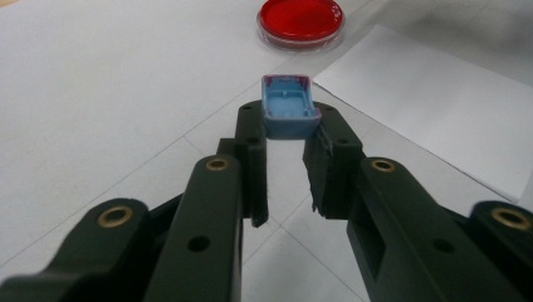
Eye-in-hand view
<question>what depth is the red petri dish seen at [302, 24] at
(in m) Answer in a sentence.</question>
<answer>The camera sees the red petri dish seen at [302, 24] at a depth of 0.241m.</answer>
